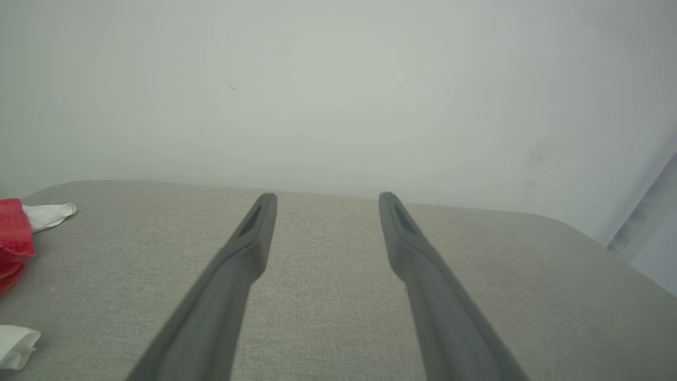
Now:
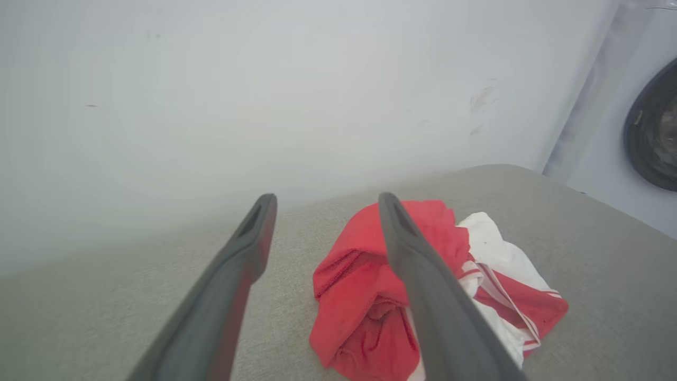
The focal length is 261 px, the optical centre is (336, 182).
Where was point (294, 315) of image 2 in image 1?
[328, 247]
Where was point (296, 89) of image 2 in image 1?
[365, 103]
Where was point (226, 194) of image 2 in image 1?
[293, 174]
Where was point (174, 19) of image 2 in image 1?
[291, 40]
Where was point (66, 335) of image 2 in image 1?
[182, 219]
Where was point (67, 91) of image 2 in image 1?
[211, 75]
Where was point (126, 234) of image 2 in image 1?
[215, 186]
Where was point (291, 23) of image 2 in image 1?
[372, 53]
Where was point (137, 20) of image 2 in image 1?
[268, 37]
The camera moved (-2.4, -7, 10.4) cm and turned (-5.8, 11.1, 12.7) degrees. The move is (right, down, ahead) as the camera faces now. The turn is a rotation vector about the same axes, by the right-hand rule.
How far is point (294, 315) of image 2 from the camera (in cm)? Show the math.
Match in image 1: (328, 247)
Lens distortion: small
Without the rotation = (328, 247) rotated by (5.8, -11.1, -12.7) degrees = (289, 226)
Shift in y = 226 − 315 = -89 px
Pixels from centre = 226 − 182 = 44 px
Depth = (focal length × move down − pixels from centre × move ahead) ÷ shift = (261 × (-7) − 44 × 10.4) ÷ (-89) = (-1827 − 457.6) ÷ (-89) = -2284.6 ÷ (-89) = 25.7 cm
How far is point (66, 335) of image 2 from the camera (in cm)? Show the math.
Match in image 1: (182, 219)
Lens distortion: too large to triangulate
Estimated depth ≈ 22.6 cm
